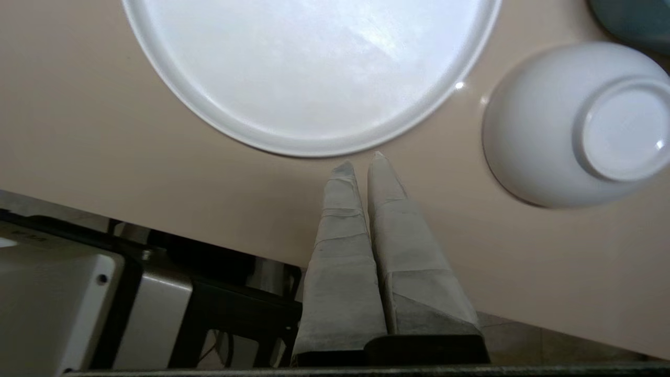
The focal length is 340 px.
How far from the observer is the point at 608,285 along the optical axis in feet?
0.856

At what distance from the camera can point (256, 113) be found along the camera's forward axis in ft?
0.781

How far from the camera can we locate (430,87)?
232 mm

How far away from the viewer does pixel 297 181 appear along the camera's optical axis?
0.831 ft

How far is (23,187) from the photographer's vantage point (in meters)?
0.251

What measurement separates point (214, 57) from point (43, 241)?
0.258 m

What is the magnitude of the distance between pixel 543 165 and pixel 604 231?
10.1 cm

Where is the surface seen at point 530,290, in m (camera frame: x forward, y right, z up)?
(0.264, 0.153, -0.080)

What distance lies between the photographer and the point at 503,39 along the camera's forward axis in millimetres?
233

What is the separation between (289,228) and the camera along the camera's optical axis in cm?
26.0

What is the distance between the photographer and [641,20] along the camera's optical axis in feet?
0.658

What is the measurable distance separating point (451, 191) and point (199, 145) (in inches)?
7.52

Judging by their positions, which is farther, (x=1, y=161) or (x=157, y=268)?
(x=157, y=268)

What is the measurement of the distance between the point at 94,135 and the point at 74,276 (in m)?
0.142

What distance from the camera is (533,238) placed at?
256 mm

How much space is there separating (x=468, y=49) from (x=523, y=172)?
3.51 inches

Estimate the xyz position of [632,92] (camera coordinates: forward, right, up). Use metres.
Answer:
(0.179, 0.159, 0.052)

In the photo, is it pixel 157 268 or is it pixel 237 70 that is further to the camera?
pixel 157 268

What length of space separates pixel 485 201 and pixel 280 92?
17.0cm

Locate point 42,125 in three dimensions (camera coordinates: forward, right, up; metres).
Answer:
(0.245, -0.217, 0.047)

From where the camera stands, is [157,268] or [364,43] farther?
[157,268]
